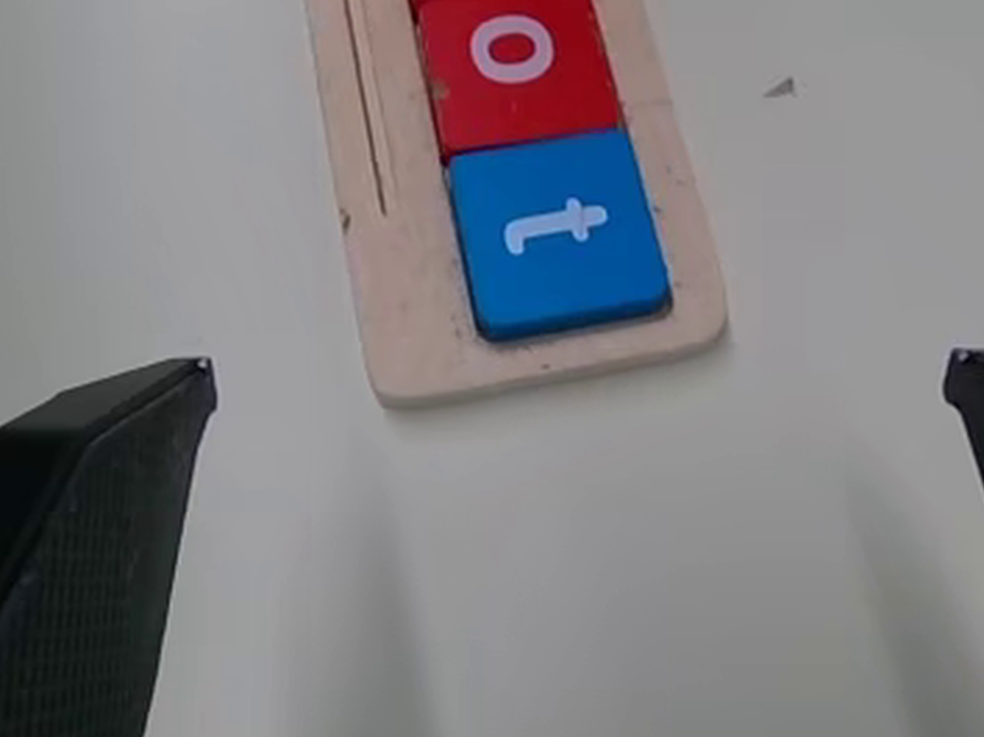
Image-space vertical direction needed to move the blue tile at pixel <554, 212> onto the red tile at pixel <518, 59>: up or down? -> up
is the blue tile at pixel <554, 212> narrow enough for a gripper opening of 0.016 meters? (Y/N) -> N
